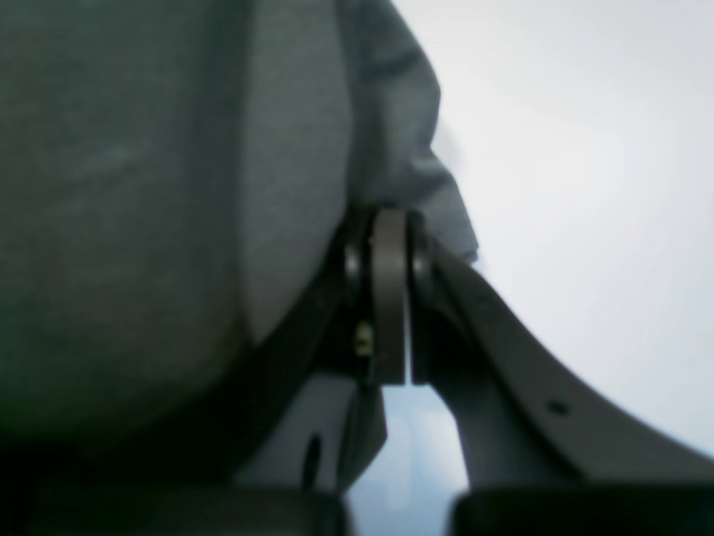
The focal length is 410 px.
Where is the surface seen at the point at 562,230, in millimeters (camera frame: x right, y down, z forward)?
(70, -13, 134)

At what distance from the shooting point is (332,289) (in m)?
0.089

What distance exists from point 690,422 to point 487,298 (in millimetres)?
149

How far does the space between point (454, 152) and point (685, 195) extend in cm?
10.2

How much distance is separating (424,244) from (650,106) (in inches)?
4.55

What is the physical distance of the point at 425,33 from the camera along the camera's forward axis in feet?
0.380

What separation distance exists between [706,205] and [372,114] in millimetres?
142

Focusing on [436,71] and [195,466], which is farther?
[436,71]

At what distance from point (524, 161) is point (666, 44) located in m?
0.077

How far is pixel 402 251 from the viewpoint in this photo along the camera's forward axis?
9.4 centimetres

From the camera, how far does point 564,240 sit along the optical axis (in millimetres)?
134

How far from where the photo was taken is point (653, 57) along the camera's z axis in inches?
5.45

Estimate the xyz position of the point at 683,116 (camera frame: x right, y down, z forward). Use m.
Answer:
(0.125, -0.058, 0.144)

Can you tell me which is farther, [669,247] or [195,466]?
[669,247]

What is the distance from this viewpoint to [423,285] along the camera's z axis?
0.294ft

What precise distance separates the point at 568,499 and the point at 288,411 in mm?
37

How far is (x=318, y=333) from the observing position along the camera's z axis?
0.076 m

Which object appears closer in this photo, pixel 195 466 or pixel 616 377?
pixel 195 466

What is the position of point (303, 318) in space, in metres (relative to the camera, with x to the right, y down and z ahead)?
(-0.010, 0.010, 0.081)

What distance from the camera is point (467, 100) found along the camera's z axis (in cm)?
12.1

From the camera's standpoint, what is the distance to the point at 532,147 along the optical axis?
0.128 m
